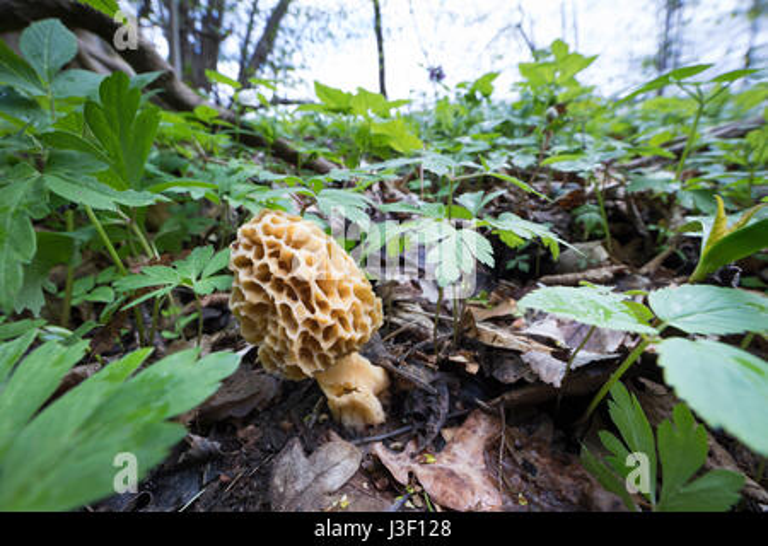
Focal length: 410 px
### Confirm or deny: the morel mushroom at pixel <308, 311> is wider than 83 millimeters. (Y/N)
N

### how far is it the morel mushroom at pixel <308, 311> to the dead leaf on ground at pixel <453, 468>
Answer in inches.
3 inches

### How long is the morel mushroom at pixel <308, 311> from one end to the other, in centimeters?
10 centimeters

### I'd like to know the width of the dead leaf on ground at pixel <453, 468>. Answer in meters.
0.04 meters

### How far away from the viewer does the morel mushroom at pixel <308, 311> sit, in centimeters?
18 centimeters

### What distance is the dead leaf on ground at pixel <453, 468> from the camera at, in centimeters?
16 centimeters

